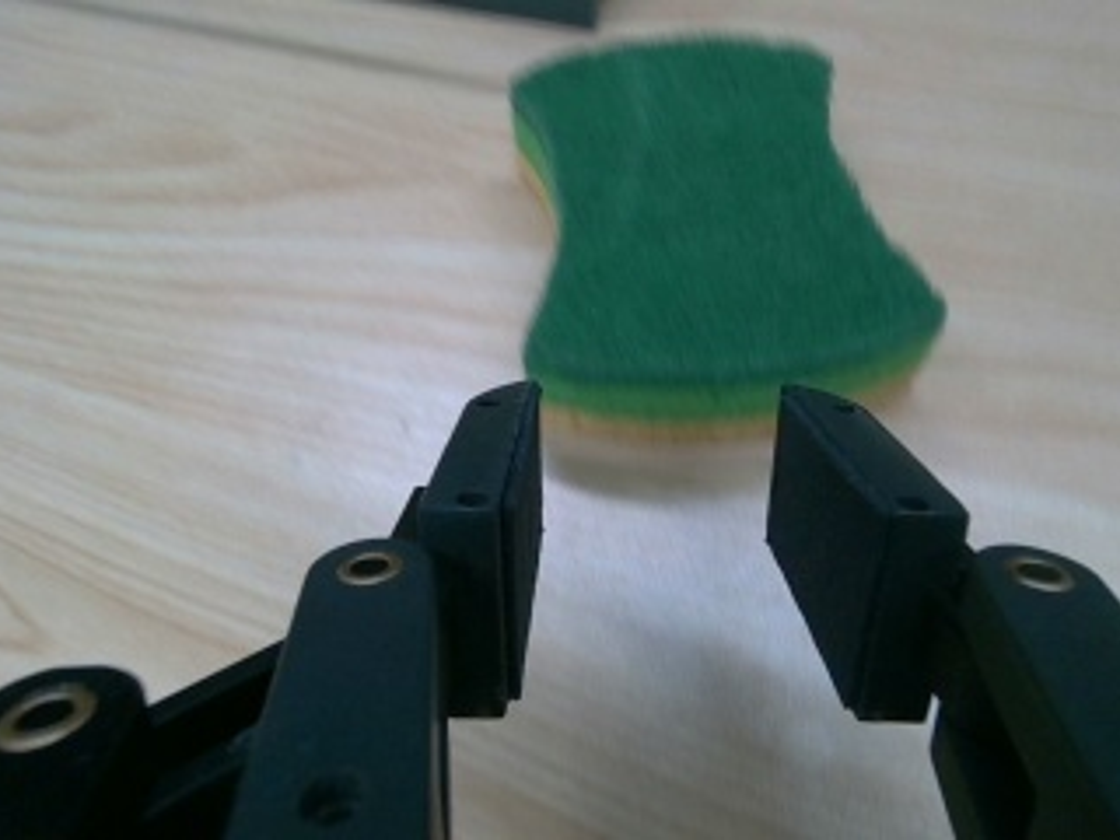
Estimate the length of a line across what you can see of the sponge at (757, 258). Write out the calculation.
Physical size ≈ 6.5 cm
Endpoints: (551, 272), (901, 249)
Size in pixels = √((901 - 551)² + (272 - 249)²) = 351 px
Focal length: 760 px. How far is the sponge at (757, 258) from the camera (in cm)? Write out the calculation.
Depth = focal length × physical size / size in pixels = 760 × 6.5 / 351 = 14.1 cm
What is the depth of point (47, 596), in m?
0.139
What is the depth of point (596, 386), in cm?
13.4
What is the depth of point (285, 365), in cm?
16.6
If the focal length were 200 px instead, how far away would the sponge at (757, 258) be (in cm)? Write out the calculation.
Depth = focal length × physical size / size in pixels = 200 × 6.5 / 351 = 3.7 cm
